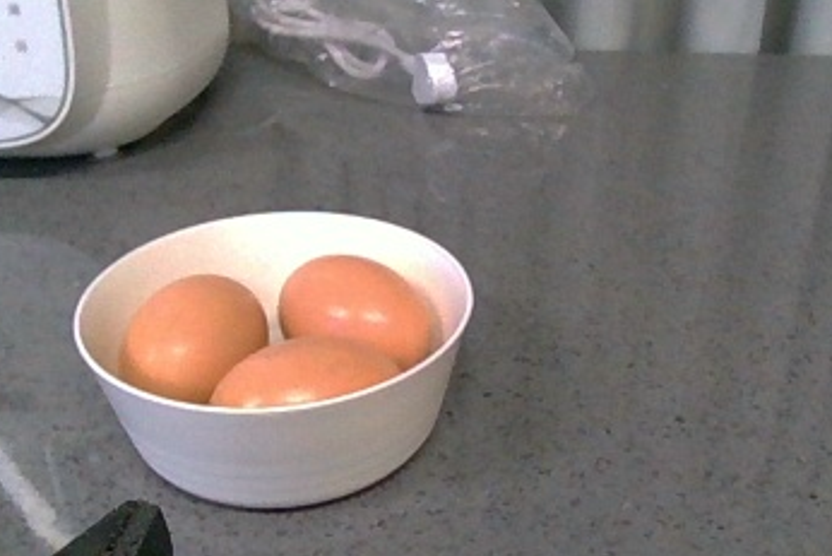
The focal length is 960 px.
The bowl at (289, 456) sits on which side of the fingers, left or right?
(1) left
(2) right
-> 1
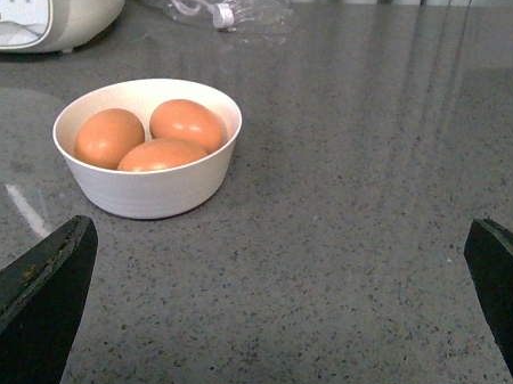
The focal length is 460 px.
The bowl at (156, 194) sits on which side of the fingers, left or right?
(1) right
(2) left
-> 2
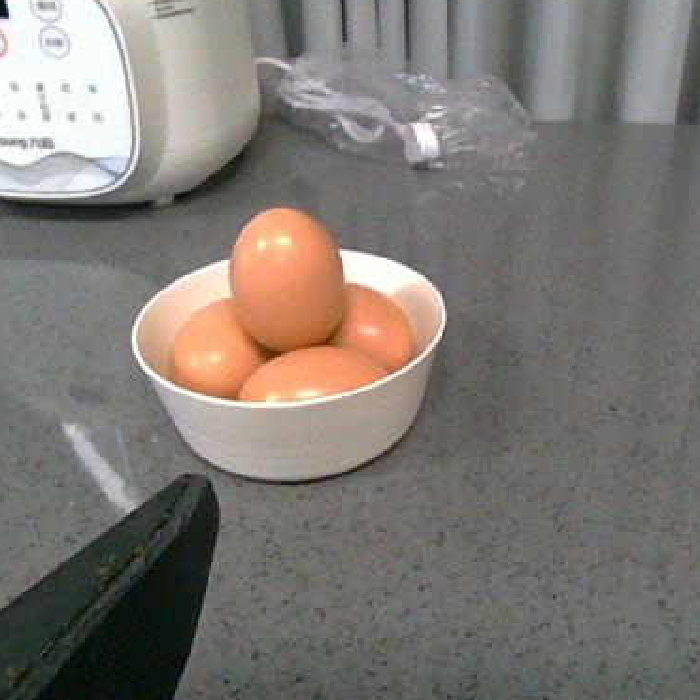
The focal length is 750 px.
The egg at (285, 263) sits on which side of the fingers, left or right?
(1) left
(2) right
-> 1
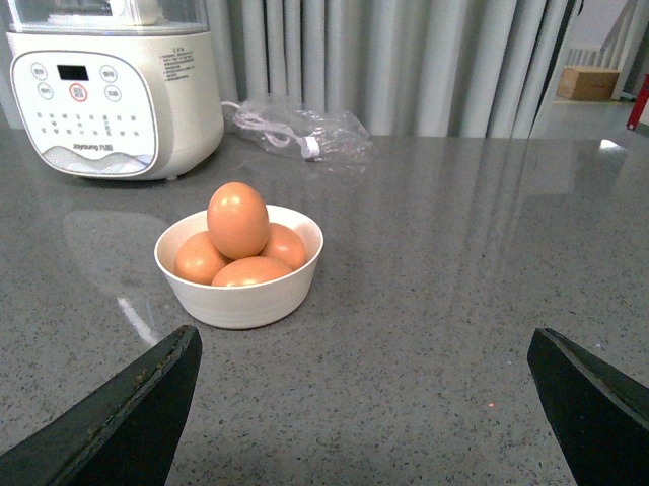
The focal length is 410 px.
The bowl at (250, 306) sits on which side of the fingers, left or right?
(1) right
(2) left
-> 2
